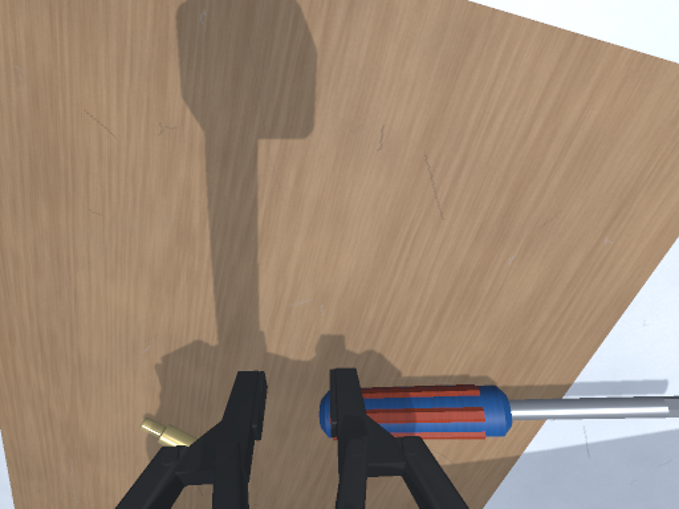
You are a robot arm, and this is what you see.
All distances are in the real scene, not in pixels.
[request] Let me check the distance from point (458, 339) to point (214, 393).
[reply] Close to 0.110 meters.
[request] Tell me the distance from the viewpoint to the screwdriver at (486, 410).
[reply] About 0.131 meters.
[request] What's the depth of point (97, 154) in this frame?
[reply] The camera is 0.126 meters from point (97, 154).
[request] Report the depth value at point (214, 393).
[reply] The camera is 0.165 meters from point (214, 393).
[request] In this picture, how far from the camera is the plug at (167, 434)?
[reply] The camera is 0.170 meters from the plug at (167, 434).
